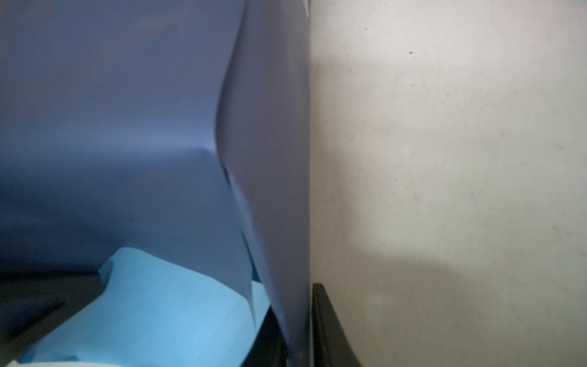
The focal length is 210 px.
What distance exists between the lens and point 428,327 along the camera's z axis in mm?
90

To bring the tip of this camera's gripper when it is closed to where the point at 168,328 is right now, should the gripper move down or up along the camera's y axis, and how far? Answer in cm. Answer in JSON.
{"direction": "down", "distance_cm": 2.4}

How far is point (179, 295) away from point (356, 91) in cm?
15.0

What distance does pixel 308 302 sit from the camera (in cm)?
9.1

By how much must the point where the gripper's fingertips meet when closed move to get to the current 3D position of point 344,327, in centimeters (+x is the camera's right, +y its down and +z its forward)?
(2.2, 1.5, 0.2)

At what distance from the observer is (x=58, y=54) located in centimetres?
6.8

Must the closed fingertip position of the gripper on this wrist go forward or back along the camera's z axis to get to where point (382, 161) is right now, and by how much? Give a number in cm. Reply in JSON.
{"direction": "forward", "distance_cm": 1.8}

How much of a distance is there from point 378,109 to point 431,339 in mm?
109

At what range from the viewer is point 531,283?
0.282 ft

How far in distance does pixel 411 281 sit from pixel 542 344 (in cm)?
4.9

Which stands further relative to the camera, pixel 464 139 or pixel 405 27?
pixel 405 27

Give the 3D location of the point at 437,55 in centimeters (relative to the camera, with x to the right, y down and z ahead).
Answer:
(8.2, -6.9, 12.3)

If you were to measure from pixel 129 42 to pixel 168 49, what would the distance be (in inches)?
0.63

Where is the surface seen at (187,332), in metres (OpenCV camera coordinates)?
(-0.058, 0.074, 0.105)

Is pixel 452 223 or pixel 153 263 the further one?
pixel 153 263

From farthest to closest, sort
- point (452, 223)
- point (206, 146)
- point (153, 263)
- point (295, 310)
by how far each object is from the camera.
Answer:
point (153, 263) > point (452, 223) > point (295, 310) > point (206, 146)

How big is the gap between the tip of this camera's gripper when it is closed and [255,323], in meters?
0.026

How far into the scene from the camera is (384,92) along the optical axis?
123 mm

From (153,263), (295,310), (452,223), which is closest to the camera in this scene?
(295,310)

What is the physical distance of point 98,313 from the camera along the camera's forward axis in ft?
0.389

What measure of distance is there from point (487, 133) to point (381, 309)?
9.8 centimetres

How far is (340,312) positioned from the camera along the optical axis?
9.9cm

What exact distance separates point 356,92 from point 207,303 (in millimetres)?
140

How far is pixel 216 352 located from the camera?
0.099 metres

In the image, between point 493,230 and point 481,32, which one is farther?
point 481,32

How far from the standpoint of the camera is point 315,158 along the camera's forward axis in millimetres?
121

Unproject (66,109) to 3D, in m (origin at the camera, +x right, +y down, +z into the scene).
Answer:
(-0.067, -0.019, 0.059)
